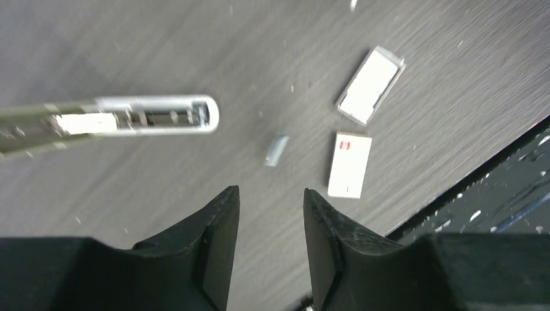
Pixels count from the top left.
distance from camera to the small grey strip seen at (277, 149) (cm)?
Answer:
Approximately 25.2 cm.
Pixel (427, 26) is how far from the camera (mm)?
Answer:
225 mm or so.
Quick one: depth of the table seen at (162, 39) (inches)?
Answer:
About 8.8 in.
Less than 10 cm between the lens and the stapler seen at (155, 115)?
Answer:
Nope.
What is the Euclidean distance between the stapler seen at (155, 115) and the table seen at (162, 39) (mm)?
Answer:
About 63 mm apart.
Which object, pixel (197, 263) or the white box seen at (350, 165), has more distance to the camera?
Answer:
That's the white box seen at (350, 165).
